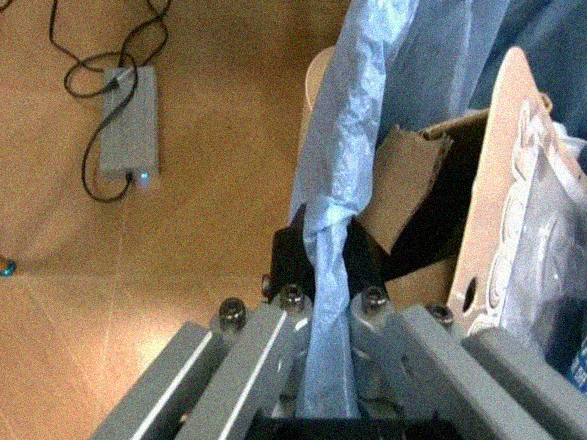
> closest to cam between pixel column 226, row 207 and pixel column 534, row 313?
Pixel column 534, row 313.
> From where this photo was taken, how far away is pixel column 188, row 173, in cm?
Around 81.3 cm.
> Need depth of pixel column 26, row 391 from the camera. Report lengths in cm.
Around 61.0 cm.
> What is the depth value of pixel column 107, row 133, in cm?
Around 76.4 cm.
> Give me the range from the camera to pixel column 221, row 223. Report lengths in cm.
Around 78.9 cm.
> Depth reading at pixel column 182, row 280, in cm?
Around 73.0 cm.
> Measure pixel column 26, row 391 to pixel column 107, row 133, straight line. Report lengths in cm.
Around 46.5 cm.
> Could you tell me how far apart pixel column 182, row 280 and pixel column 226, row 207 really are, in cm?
Around 17.9 cm.
